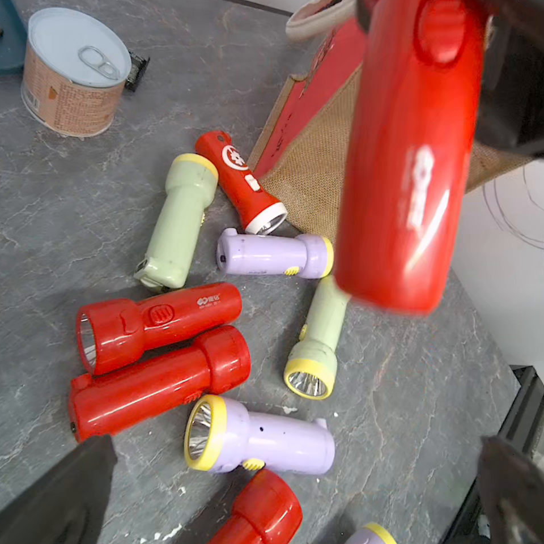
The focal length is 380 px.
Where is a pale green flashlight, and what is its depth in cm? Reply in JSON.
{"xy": [161, 273], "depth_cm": 29.9}
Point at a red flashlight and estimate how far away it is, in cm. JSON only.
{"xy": [124, 327], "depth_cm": 25.2}
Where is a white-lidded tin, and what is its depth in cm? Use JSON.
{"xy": [79, 58], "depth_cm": 30.6}
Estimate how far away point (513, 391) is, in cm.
58.2
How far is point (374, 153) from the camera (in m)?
0.098
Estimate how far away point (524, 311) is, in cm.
63.4
